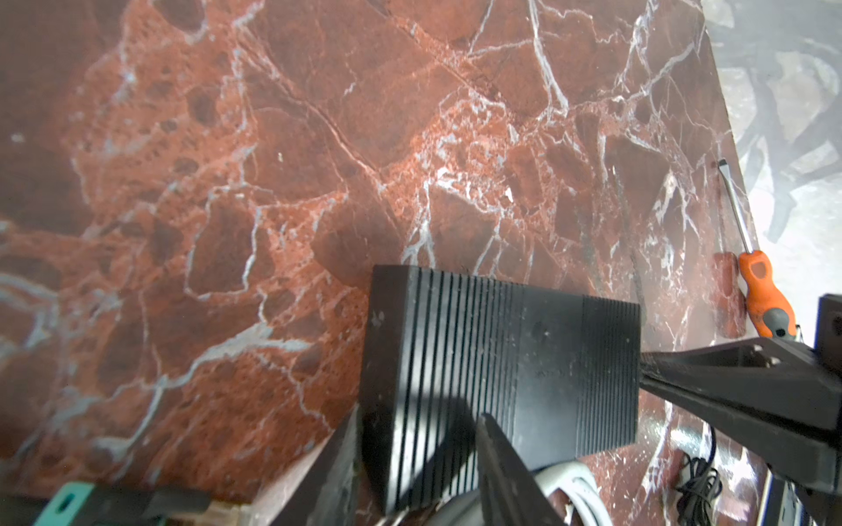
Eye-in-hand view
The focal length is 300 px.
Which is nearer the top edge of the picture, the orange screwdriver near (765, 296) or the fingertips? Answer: the orange screwdriver near (765, 296)
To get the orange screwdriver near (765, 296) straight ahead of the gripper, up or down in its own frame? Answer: down
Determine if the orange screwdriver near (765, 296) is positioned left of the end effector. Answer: no
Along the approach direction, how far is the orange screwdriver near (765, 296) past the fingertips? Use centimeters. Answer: 19.3
